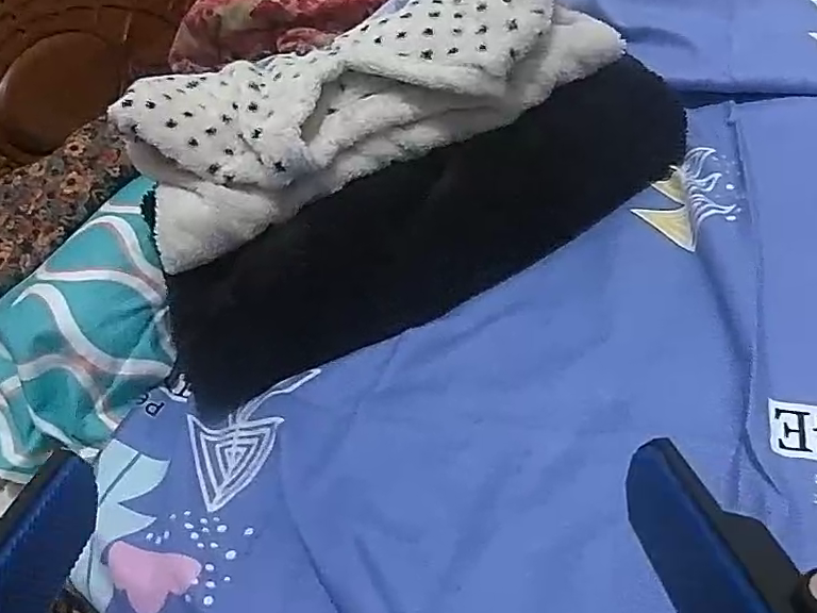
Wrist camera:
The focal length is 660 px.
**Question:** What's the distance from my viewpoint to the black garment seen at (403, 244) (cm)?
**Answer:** 48.8 cm.

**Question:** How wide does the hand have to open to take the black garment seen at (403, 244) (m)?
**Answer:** 0.117 m.

